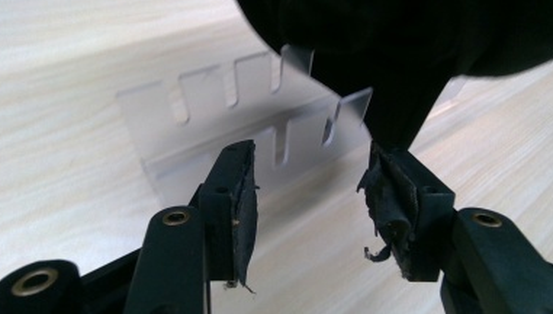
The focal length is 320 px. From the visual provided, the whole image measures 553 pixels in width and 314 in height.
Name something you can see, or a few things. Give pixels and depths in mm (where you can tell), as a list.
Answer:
- stand (218, 114): 233 mm
- cap (414, 21)

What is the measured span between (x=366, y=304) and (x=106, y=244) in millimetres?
165

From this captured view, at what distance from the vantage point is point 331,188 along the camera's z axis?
0.241 m

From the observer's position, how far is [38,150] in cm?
23.8

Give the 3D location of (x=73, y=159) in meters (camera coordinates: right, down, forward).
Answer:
(-0.150, 0.001, 0.236)

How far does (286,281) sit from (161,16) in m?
0.325

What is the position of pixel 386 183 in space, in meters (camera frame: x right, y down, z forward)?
(0.033, 0.008, 0.093)

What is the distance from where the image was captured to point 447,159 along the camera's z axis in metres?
0.271

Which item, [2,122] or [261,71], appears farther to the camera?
[2,122]

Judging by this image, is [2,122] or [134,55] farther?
[134,55]

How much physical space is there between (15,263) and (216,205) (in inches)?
7.34

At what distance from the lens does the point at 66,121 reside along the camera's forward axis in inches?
10.15

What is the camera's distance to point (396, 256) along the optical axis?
0.085 m

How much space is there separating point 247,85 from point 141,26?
0.198 meters

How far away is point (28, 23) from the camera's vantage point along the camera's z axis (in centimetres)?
33.2

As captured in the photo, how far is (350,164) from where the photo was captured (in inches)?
10.10

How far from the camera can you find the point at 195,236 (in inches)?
2.59

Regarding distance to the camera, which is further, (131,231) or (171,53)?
(171,53)
